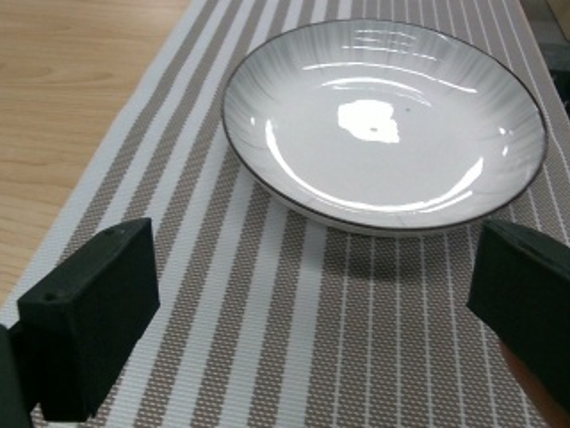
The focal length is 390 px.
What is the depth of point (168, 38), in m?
0.327
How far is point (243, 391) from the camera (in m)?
0.163
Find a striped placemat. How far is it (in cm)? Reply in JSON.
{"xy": [316, 330], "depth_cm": 17.8}
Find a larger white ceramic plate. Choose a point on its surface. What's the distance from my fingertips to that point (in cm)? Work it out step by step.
Where the fingertips would meet: at (313, 236), depth ≈ 11.2 cm
Larger white ceramic plate: at (383, 122), depth ≈ 25.2 cm
Forward = object depth − fingertip depth = 25.2 − 11.2 = 14.0 cm
Right of the fingertips ≈ 5.7 cm
Down from the fingertips ≈ -6.6 cm
Straight-line distance = √(forward² + right² + down²) = √(14.0² + 5.7² + (-6.6)²) = 16.5 cm
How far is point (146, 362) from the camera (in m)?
0.170
